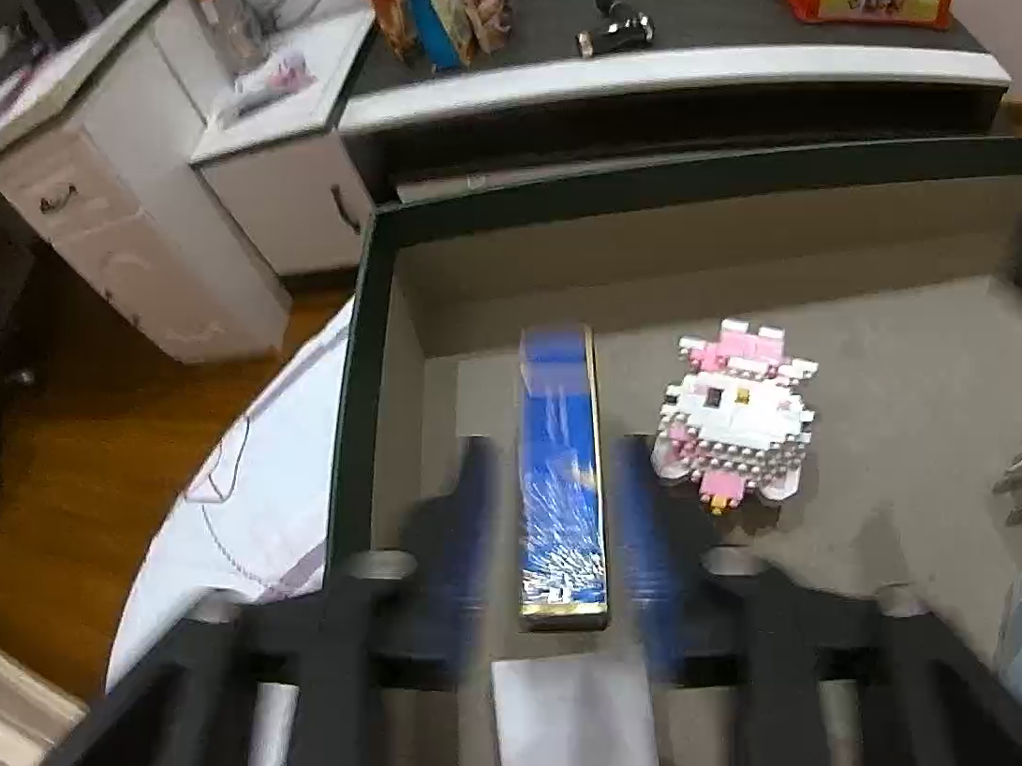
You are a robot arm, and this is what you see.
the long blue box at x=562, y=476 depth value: 108 millimetres
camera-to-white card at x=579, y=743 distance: 112 millimetres
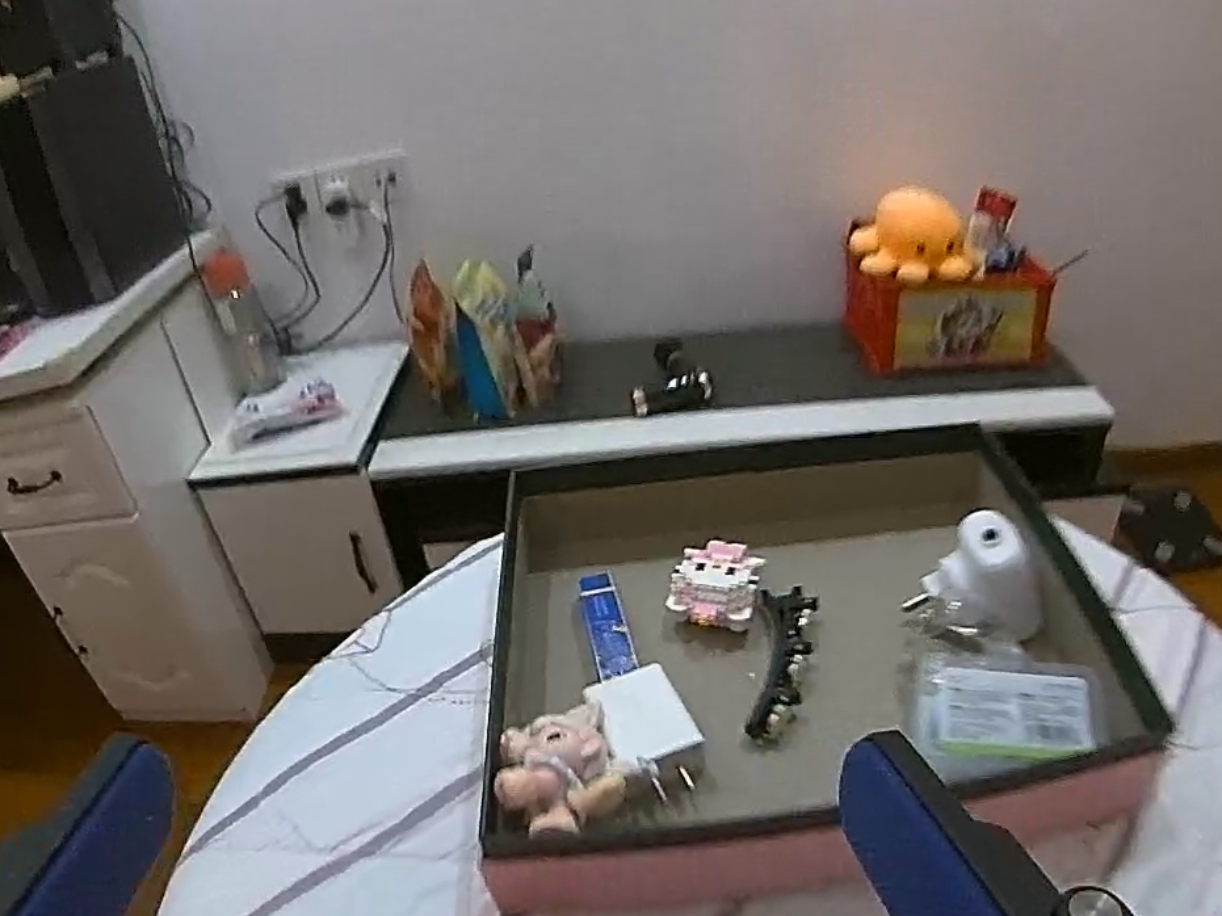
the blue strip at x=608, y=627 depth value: 395 millimetres
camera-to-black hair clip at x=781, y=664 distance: 356 millimetres
